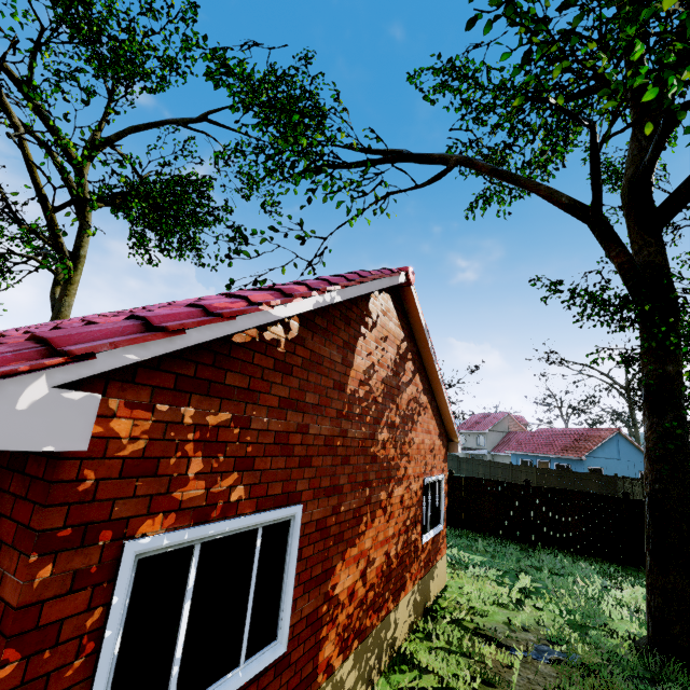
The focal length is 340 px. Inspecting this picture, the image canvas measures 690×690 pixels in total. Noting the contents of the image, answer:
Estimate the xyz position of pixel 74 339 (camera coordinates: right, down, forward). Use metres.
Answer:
(-1.50, -0.03, 1.92)

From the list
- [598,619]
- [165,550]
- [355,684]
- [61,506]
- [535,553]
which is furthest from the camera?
[535,553]

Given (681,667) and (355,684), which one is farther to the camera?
(681,667)

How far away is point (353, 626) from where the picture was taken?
4883 millimetres

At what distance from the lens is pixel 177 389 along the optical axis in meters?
2.65

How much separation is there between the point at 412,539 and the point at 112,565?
6.42m

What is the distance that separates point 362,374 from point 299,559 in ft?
8.73

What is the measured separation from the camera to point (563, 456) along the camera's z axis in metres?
36.4

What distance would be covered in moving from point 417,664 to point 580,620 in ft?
15.9

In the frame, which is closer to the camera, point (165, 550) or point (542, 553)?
point (165, 550)

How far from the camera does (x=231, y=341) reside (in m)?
3.15

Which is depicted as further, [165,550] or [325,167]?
[325,167]

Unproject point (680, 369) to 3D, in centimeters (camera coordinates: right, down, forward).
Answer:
(766, 55, 787)

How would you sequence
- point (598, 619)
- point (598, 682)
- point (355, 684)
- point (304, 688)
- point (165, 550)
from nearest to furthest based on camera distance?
point (165, 550) < point (304, 688) < point (355, 684) < point (598, 682) < point (598, 619)

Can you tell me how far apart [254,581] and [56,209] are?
24272 mm

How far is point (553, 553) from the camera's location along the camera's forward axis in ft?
43.1

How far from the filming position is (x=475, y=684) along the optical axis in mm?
5480

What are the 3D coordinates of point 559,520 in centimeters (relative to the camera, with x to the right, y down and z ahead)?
(867, 710, 1398)

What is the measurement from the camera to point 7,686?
1.75 metres

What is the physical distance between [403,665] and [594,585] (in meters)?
7.72

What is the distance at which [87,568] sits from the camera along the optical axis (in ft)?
6.83

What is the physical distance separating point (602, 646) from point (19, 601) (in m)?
9.52

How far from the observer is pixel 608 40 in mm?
6047
